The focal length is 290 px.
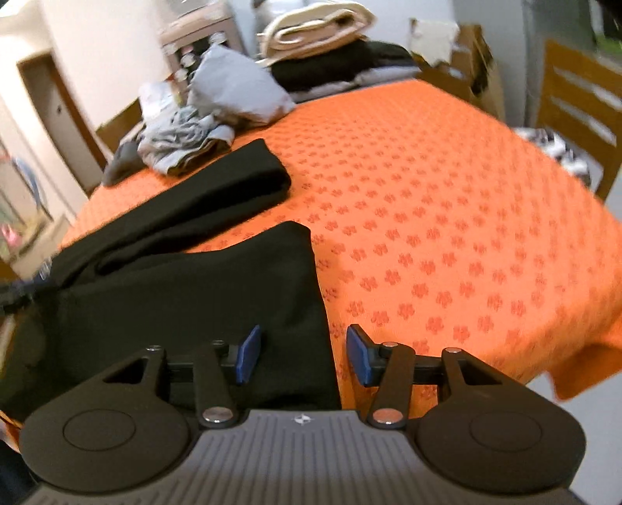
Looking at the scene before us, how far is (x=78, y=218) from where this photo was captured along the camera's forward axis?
48.6 centimetres

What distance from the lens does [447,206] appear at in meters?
0.24

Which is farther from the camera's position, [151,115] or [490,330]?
[151,115]

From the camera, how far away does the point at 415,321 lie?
173 millimetres

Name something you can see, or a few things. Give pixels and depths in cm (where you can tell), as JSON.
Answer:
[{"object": "chair", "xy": [579, 104]}, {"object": "table", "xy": [446, 186], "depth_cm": 25.2}, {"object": "trousers", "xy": [186, 295], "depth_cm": 19.8}]

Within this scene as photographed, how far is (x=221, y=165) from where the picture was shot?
354 millimetres

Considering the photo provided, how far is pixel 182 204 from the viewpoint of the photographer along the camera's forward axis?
0.923 feet

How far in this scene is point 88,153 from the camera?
2.83m

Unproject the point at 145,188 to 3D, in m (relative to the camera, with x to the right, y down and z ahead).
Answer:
(-0.276, -0.127, 0.446)

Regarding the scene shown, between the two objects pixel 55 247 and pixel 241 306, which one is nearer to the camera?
pixel 241 306

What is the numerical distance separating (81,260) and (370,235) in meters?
0.35

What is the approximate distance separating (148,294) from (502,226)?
292 mm

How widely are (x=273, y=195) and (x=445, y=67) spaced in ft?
3.69

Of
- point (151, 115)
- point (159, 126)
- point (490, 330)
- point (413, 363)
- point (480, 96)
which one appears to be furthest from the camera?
point (151, 115)

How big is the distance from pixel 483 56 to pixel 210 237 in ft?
3.53

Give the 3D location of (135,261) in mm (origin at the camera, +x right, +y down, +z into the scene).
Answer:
(-170, 0, 260)

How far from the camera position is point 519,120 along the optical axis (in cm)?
87.6

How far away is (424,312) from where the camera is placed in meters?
0.17
